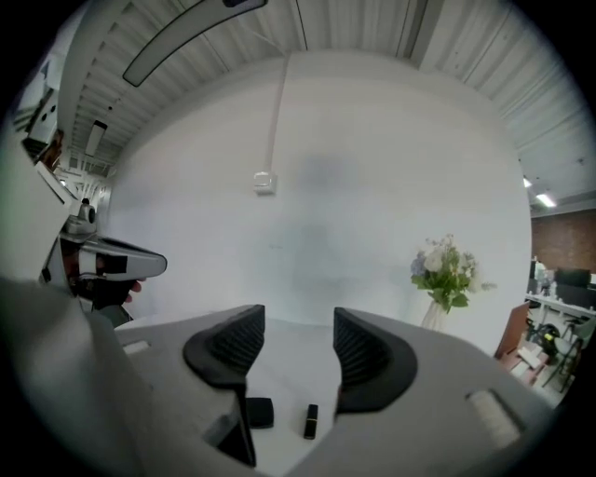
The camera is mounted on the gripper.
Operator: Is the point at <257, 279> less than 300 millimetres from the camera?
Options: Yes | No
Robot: No
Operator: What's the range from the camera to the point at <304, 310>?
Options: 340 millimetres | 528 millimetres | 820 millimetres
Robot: 528 millimetres
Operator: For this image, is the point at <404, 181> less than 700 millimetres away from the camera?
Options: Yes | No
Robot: Yes
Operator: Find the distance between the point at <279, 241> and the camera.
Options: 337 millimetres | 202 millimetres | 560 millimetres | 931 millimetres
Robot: 560 millimetres
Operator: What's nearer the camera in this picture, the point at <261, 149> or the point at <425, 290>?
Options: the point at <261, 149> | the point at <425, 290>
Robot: the point at <425, 290>
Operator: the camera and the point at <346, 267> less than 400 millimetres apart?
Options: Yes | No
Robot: No
